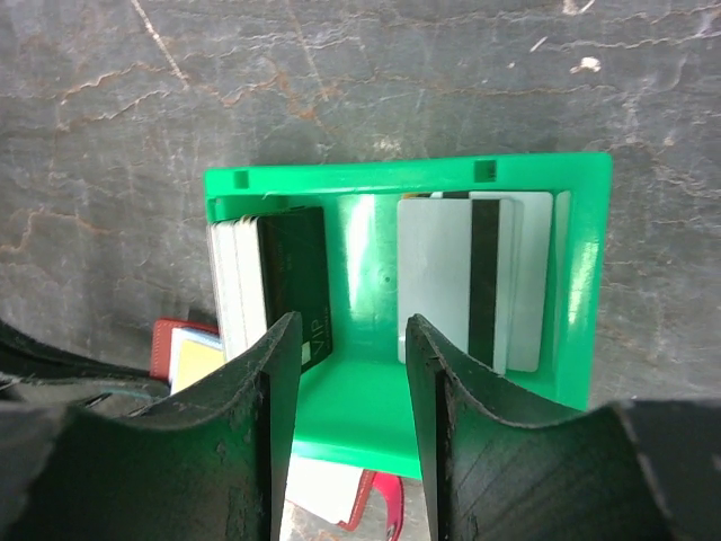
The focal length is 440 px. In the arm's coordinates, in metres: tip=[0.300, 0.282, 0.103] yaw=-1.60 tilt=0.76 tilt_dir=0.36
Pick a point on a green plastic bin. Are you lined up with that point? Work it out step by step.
Green plastic bin: pixel (354, 419)
Spot straight below the gripper: (406, 279)
Offset right in the picture ≈ -0.012 m
Offset up in the picture ≈ -0.055 m
Picture right, in the arm's axes = (cos(yaw), sin(yaw)) = (cos(-1.60), sin(-1.60)) = (-0.029, -1.000)
Picture up, in the arm's axes = (-sin(yaw), cos(yaw)) = (1.000, -0.029)
Move = offset right * picture right + offset up * picture up = -0.012 * (-0.029, -1.000) + (-0.055) * (1.000, -0.029) = (-0.055, 0.014) m
New position = tip + move = (0.300, 0.282) + (-0.055, 0.014) = (0.245, 0.296) m
Length of the move = sqrt((-0.055)^2 + 0.014^2) = 0.057 m
Lined up (within 0.02 m)? 0.057 >= 0.02, so no
